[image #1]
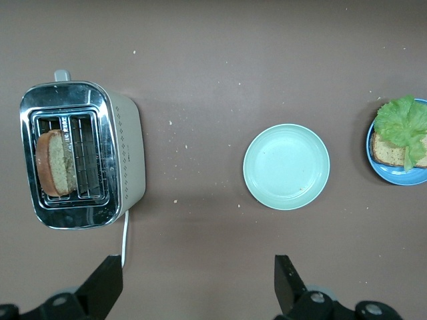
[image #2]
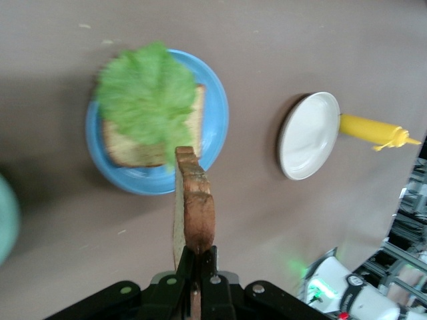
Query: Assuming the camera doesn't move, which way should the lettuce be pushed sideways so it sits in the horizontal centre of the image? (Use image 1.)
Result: Left
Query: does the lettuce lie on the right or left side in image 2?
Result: Left
